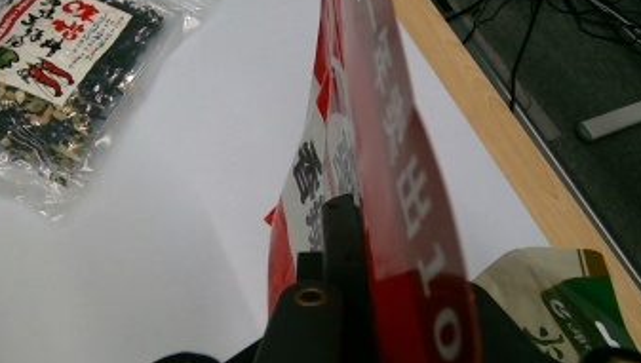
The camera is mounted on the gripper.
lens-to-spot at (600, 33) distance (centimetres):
157.4
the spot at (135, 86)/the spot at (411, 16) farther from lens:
spot at (411, 16)
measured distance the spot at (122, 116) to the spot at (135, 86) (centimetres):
3.3
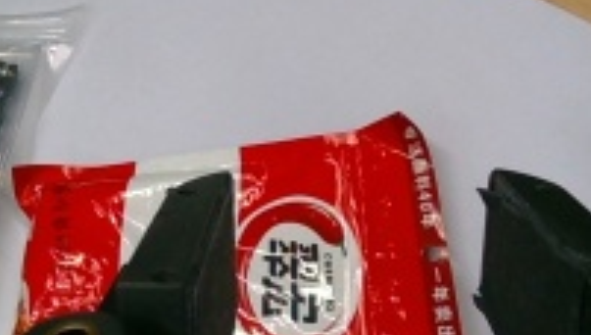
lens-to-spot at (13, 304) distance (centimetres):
32.6
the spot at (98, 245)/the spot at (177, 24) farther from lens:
spot at (177, 24)
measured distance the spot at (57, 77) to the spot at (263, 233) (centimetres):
18.6
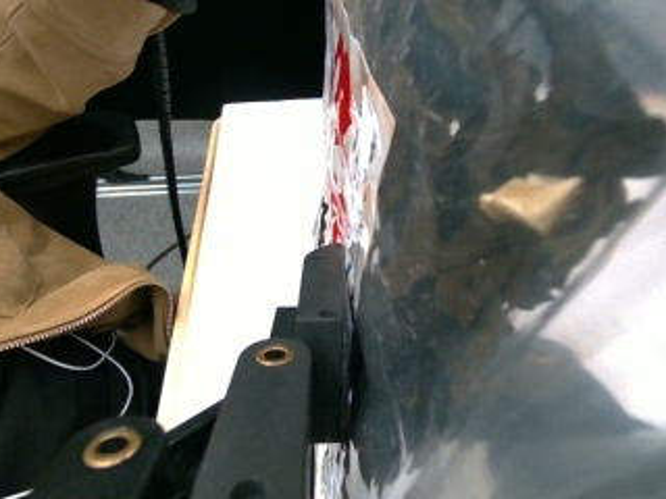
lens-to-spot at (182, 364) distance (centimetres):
31.0
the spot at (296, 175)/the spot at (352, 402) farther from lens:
spot at (296, 175)
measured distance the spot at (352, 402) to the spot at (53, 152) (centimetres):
45.0
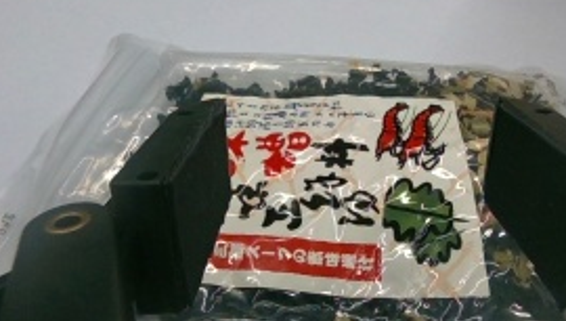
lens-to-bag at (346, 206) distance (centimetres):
17.0
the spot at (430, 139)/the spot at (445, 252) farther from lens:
spot at (430, 139)
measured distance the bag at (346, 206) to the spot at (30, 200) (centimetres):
13.5
